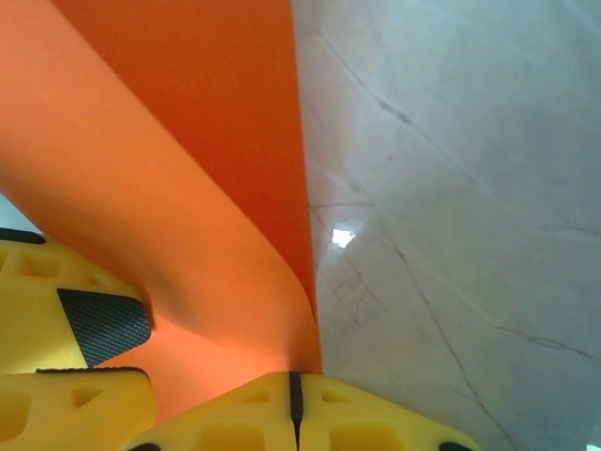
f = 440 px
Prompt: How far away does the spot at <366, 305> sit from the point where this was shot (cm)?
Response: ~7.2 centimetres

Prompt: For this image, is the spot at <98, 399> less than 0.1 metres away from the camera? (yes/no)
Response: yes

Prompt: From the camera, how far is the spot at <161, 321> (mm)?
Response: ~117 millimetres

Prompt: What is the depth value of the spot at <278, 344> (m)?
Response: ~0.091 metres

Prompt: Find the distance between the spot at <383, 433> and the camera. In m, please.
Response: ~0.070 metres

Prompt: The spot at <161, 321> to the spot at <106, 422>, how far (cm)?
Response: ~3.9 centimetres

